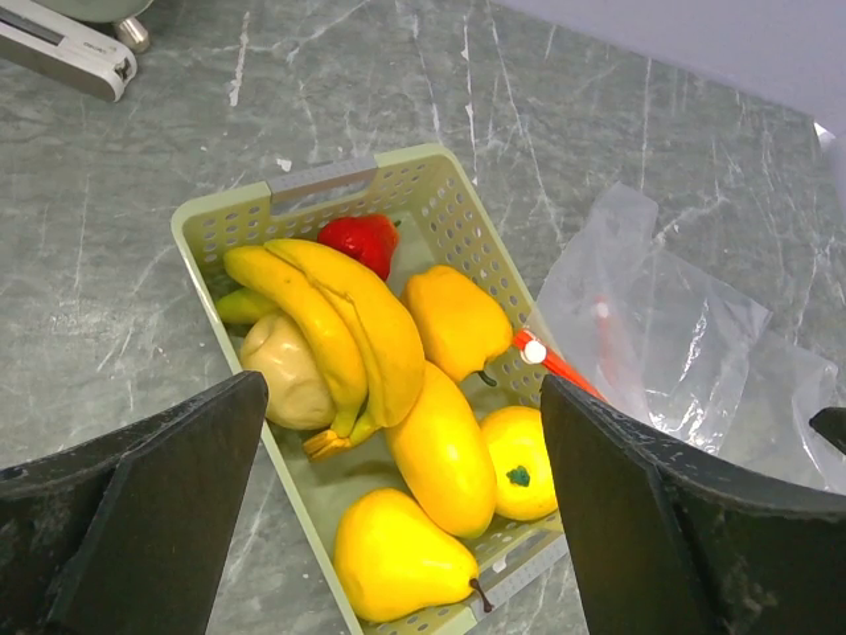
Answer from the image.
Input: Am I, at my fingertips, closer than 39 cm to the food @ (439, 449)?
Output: Yes.
